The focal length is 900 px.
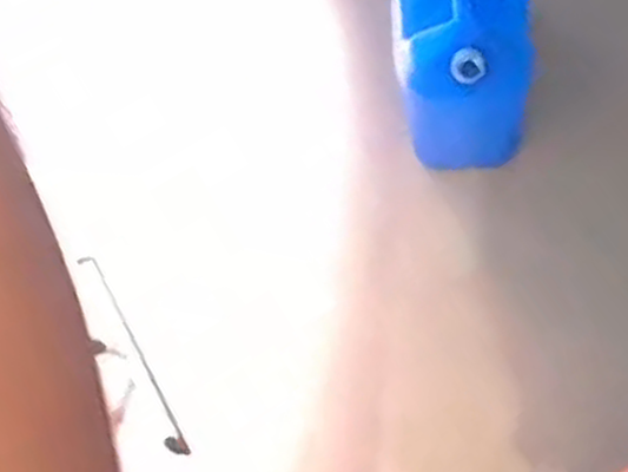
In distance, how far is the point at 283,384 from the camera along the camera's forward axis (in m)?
1.44

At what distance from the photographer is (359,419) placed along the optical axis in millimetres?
1421

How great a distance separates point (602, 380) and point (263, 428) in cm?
52.8

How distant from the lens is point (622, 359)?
1399mm

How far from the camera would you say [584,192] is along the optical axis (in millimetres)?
1430

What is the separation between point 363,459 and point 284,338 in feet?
0.74

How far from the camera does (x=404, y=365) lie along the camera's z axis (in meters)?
1.44

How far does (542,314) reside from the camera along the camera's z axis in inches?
55.95

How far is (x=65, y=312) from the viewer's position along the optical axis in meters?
0.37

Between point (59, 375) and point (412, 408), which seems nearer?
point (59, 375)

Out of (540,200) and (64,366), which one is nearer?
(64,366)

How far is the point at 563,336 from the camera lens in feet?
4.64

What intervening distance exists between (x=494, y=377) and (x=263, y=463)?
0.37m

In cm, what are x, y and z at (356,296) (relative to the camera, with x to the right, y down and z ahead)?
(7.1, 9.5, 146.5)

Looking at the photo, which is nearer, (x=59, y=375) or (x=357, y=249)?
(x=59, y=375)

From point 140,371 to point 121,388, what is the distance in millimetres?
42

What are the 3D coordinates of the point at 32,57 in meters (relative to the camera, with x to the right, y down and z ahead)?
(-0.528, -0.344, 1.778)

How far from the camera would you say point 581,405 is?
1405 mm

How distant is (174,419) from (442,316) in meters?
0.43

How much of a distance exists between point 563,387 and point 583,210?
0.28 m

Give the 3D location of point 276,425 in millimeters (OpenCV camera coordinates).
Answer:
(-50, 280, 1423)
